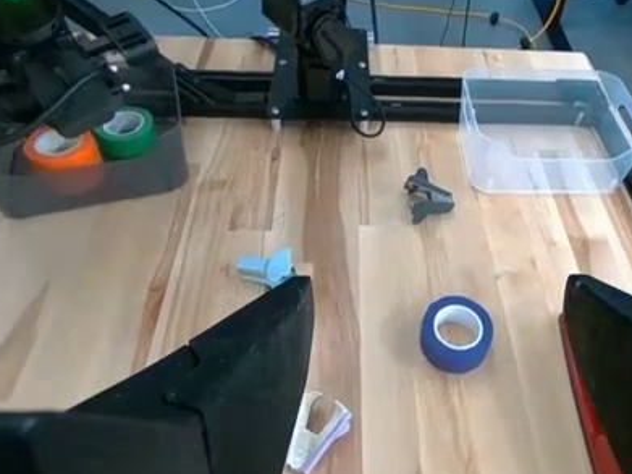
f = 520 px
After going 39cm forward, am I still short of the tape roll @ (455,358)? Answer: no
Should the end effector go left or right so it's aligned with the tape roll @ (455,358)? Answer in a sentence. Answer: To center on the tape roll @ (455,358), the arm must translate right.
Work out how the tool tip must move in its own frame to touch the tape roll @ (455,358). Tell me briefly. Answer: You'd move 3.8cm right, 21.4cm down and 26.7cm forward.
